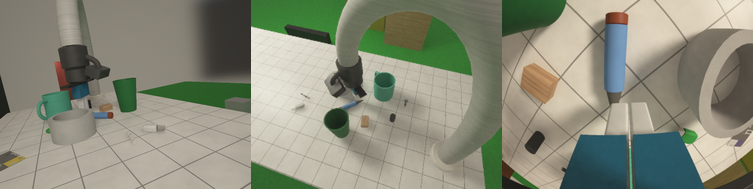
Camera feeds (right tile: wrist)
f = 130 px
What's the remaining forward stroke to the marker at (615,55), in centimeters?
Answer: 1.0 centimeters
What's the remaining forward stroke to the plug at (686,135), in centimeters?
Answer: 1.8 centimeters
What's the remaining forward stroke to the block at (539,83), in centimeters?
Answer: 1.3 centimeters
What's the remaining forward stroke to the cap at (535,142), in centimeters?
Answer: 1.4 centimeters
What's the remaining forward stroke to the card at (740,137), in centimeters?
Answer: 2.3 centimeters
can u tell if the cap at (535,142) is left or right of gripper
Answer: left
